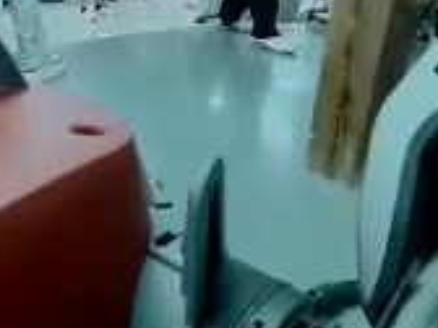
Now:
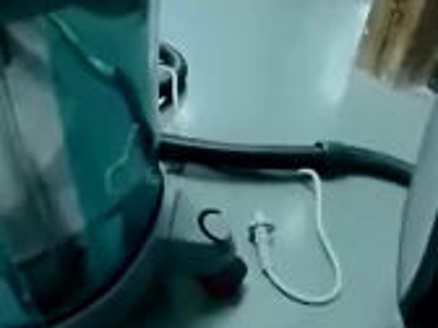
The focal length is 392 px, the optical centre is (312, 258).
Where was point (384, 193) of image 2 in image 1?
hidden
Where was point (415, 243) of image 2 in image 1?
moved
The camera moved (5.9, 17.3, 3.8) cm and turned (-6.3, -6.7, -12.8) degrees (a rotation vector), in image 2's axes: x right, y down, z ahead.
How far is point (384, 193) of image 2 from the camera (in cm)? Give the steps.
In image 1: hidden, so can't triangulate
Depth ≈ 61.6 cm
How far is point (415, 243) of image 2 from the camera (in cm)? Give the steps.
In image 1: it moved, so can't triangulate
Depth ≈ 13.6 cm
